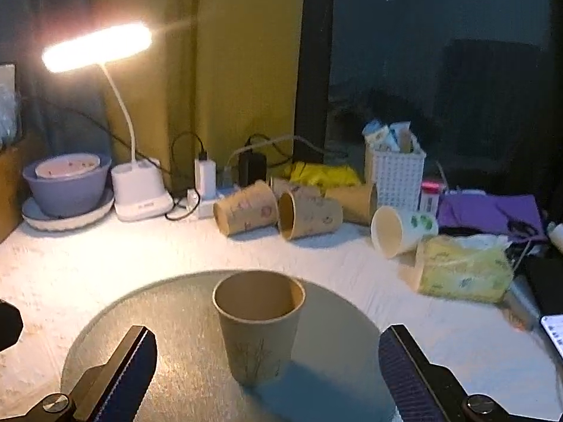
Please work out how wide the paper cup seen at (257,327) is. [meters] It's about 0.062 meters across.
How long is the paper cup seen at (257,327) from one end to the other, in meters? Best guess, 0.092 meters.
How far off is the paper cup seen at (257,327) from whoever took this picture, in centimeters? Estimated at 25.6 centimeters.
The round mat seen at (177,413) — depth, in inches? The depth is 10.4 inches.
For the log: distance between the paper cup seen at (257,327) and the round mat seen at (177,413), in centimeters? Somewhere around 10.4 centimeters.
